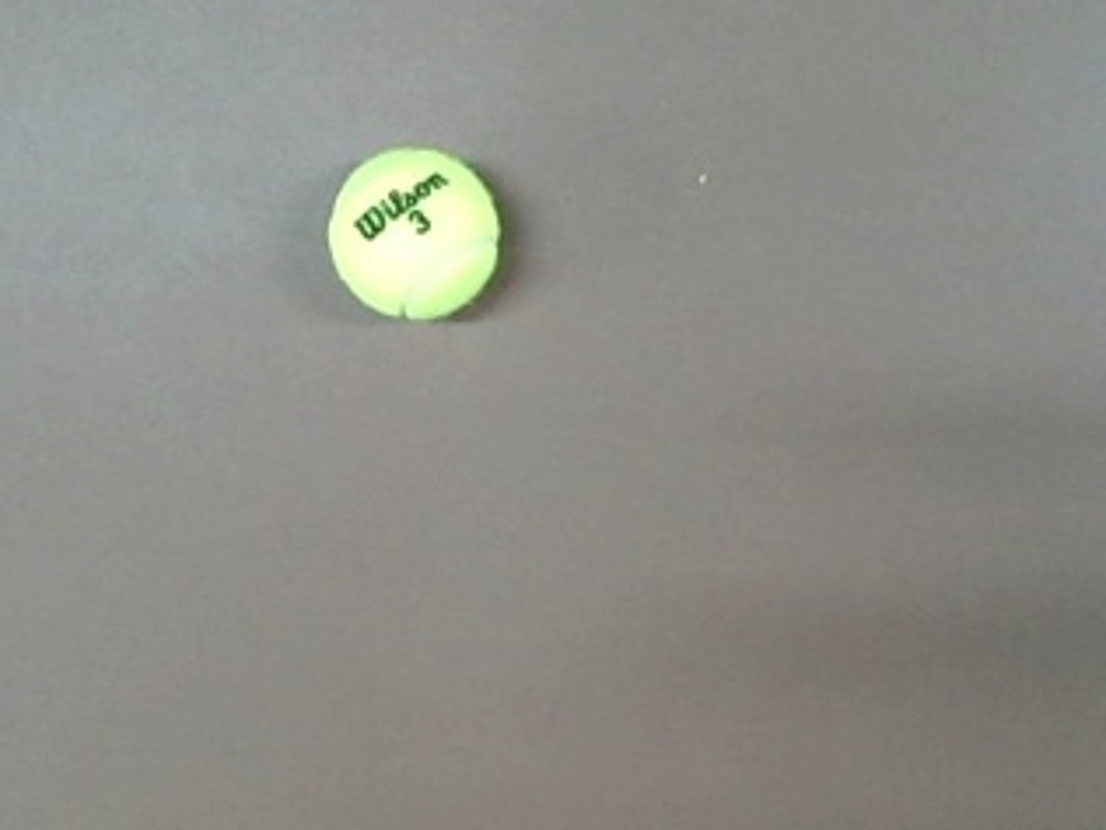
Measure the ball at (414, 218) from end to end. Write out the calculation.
Physical size ~ 6.6 cm
Opposite edges: (414, 148), (414, 316)
Size in pixels = 316 - 148 = 168 px
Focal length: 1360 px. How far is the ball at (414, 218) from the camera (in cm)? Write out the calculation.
Depth = focal length * physical size / size in pixels = 1360 * 6.6 / 168 = 53.4 cm
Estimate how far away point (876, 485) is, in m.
0.606
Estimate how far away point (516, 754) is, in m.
0.636
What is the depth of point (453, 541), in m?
0.616
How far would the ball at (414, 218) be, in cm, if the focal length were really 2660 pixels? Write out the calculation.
Depth = focal length * physical size / size in pixels = 2660 * 6.6 / 168 = 104.5 cm
